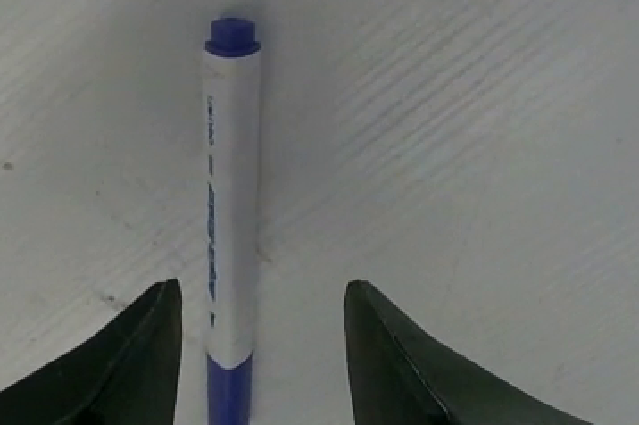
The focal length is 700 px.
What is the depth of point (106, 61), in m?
0.172
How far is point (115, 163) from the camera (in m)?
0.181
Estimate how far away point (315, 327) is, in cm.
19.9
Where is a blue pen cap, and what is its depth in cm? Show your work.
Location: (231, 36)
Edge pixels: (209, 38), (256, 38)
Apparent size = 256 − 209 = 47 px
True size ≈ 1.1 cm
Distance from the camera = focal length × true size / apparent size = 700 × 1.1 / 47 = 16.4 cm
